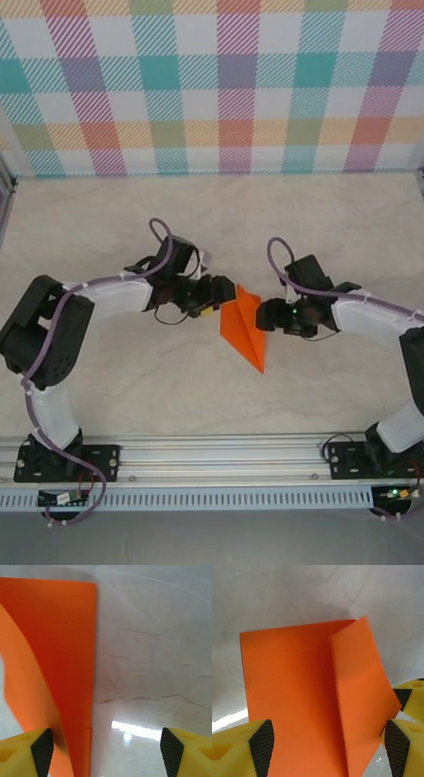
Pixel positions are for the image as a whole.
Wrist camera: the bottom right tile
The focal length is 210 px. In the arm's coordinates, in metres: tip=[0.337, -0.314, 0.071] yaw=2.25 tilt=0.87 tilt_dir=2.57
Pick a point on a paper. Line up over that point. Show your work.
Paper: at (294, 693)
Where the gripper would land: (269, 699)
Gap right in the image ≈ 0.019 m
Gap up in the image ≈ -0.001 m
Image right, in the arm's axes = (cos(yaw), sin(yaw)) = (cos(2.25), sin(2.25)) = (-0.628, 0.778)
Image up, in the arm's axes = (-sin(yaw), cos(yaw)) = (-0.778, -0.628)
Move = gap right * image right + gap up * image up = 0.019 * (-0.628, 0.778) + (-0.001) * (-0.778, -0.628) = (-0.011, 0.015) m
Goal = tip + move = (0.337, -0.314) + (-0.011, 0.015) = (0.326, -0.299) m
Distance to move = sqrt((-0.011)^2 + 0.015^2) = 0.019 m
Lined up already (within 0.02 m)? 0.019 < 0.02, so yes
